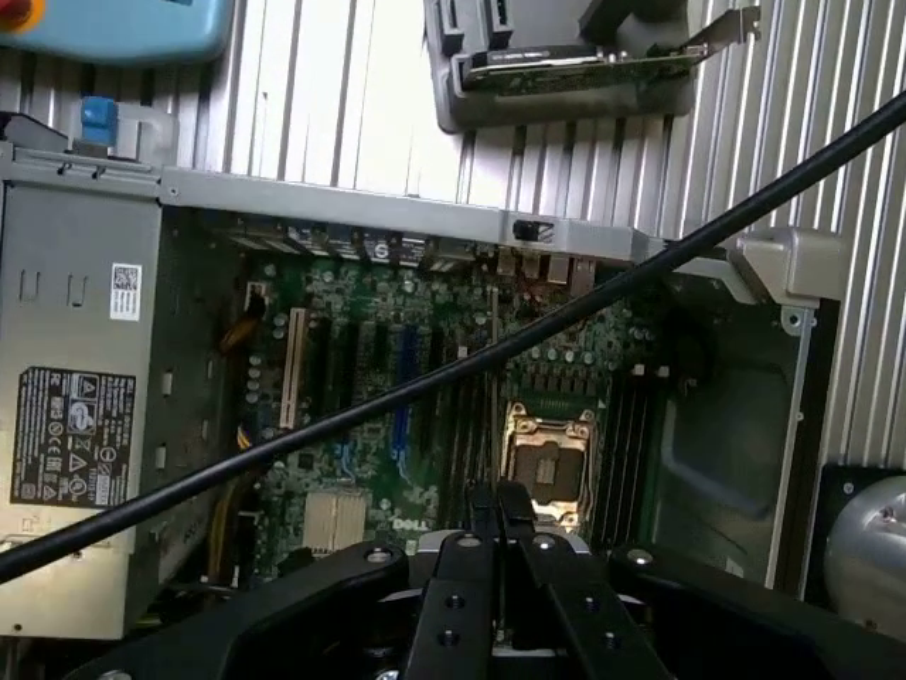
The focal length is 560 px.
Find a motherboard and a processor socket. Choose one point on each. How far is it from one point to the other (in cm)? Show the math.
Motherboard: pixel (347, 332), depth ~ 41.0 cm
Processor socket: pixel (545, 452), depth ~ 43.1 cm
Offset in the image plane ~ 17.5 cm
Depth offset = 43.1 - 41.0 = 2.1 cm
Distance = sqrt(offset in the image plane**2 + depth offset**2) = sqrt(17.5**2 + 2.1**2) = 17.6 cm
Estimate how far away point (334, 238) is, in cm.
30.3
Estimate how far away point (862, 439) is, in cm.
48.0
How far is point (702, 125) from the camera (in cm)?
45.2
